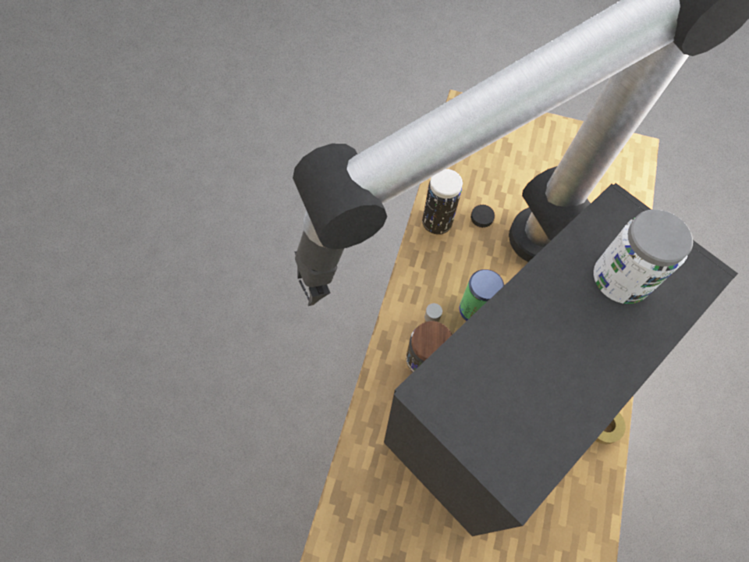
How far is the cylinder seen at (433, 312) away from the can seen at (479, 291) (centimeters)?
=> 11.5 cm
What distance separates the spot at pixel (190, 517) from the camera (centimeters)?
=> 160.7 cm
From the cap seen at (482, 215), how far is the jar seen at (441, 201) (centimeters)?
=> 16.2 cm
